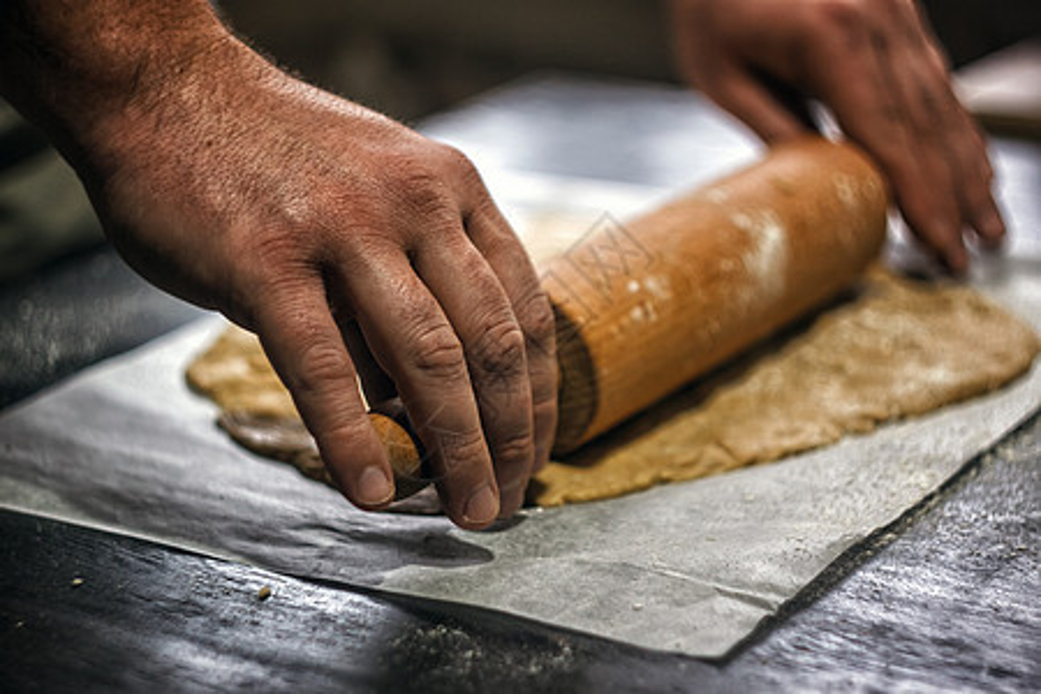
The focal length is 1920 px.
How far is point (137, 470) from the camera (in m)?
0.726
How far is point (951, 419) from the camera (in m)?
0.766
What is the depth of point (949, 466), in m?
0.722
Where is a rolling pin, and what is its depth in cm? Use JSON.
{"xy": [697, 285], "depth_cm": 76.9}
